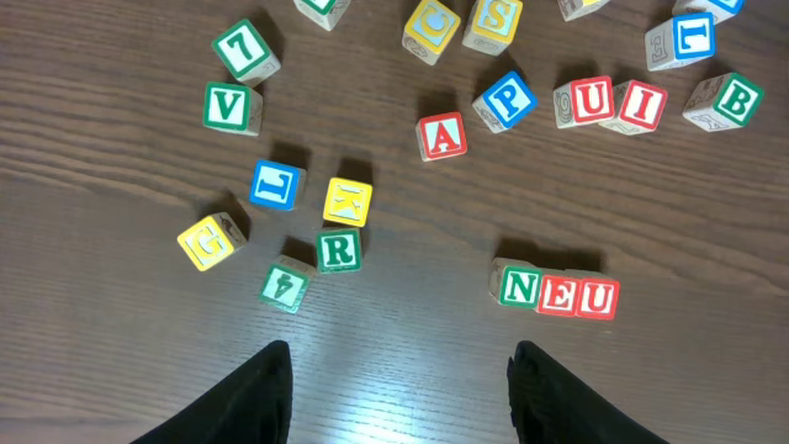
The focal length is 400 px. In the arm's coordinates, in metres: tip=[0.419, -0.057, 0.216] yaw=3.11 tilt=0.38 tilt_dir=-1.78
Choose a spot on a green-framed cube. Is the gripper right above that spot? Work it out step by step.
Green-framed cube: at (338, 242)
Going straight down, the gripper lands at: (375, 242)
Gap right in the image ≈ -0.027 m
Gap up in the image ≈ 0.004 m
Image right, in the arm's axes = (cos(yaw), sin(yaw)) = (cos(3.11), sin(3.11)) = (-1.000, 0.032)
Image up, in the arm's axes = (-sin(yaw), cos(yaw)) = (-0.032, -1.000)
Move = gap right × image right + gap up × image up = -0.027 × (-1.000, 0.032) + 0.004 × (-0.032, -1.000) = (0.027, -0.005) m
Goal = tip + move = (0.419, -0.057) + (0.027, -0.005) = (0.446, -0.062) m
Distance to move = √(0.027² + (-0.005)²) = 0.027 m
Lined up (within 0.02 m)? 0.027 ≥ 0.02, so no
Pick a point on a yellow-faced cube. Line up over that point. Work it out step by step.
Yellow-faced cube: at (491, 28)
Going straight down, the gripper lands at: (375, 242)
Gap right in the image ≈ 0.077 m
Gap up in the image ≈ 0.154 m
Image right, in the arm's axes = (cos(yaw), sin(yaw)) = (cos(3.11), sin(3.11)) = (-1.000, 0.032)
Image up, in the arm's axes = (-sin(yaw), cos(yaw)) = (-0.032, -1.000)
Move = gap right × image right + gap up × image up = 0.077 × (-1.000, 0.032) + 0.154 × (-0.032, -1.000) = (-0.082, -0.152) m
Goal = tip + move = (0.419, -0.057) + (-0.082, -0.152) = (0.337, -0.209) m
Distance to move = √((-0.082)² + (-0.152)²) = 0.173 m
Lined up already (within 0.02 m)? 0.173 ≥ 0.02, so no
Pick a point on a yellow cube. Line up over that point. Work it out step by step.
Yellow cube: at (349, 195)
Going straight down, the gripper lands at: (375, 242)
Gap right in the image ≈ -0.019 m
Gap up in the image ≈ 0.037 m
Image right, in the arm's axes = (cos(yaw), sin(yaw)) = (cos(3.11), sin(3.11)) = (-1.000, 0.032)
Image up, in the arm's axes = (-sin(yaw), cos(yaw)) = (-0.032, -1.000)
Move = gap right × image right + gap up × image up = -0.019 × (-1.000, 0.032) + 0.037 × (-0.032, -1.000) = (0.018, -0.038) m
Goal = tip + move = (0.419, -0.057) + (0.018, -0.038) = (0.437, -0.095) m
Distance to move = √(0.018² + (-0.038)²) = 0.042 m
Lined up already (within 0.02 m)? 0.042 ≥ 0.02, so no
